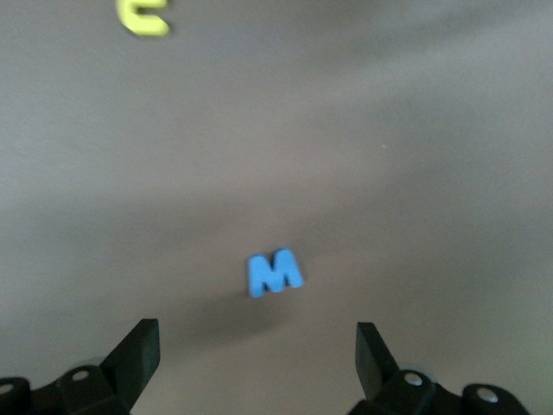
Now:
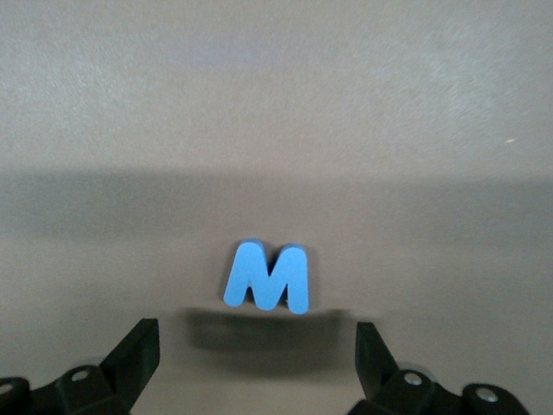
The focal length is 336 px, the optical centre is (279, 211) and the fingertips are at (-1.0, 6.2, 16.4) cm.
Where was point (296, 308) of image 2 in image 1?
[296, 284]
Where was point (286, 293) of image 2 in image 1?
[287, 278]
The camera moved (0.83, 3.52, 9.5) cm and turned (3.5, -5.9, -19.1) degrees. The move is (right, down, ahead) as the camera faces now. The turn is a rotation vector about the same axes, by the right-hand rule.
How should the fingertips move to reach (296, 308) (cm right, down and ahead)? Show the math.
Match in image 1: (296, 284)
Lens distortion: small
With the camera's turn undone = (296, 284) rotated by (-3.5, 5.9, 19.1) degrees = (302, 313)
Disparity in x = 302 - 296 = 6 px, too small to triangulate
Estimated depth ≈ 14.5 cm
Right of the camera = (x - centre x) * depth / focal length = (296 - 279) * 14.5 / 336 = 0.7 cm
Down from the camera = (y - centre y) * depth / focal length = (308 - 211) * 14.5 / 336 = 4.2 cm
From the fingertips = (right, down, depth) - fingertips = (0.7, 4.2, 14.5) - (-1.0, 6.2, 16.4) = (1.7, -2.0, -1.9) cm
If I closed now, would that point be between the fingertips? no
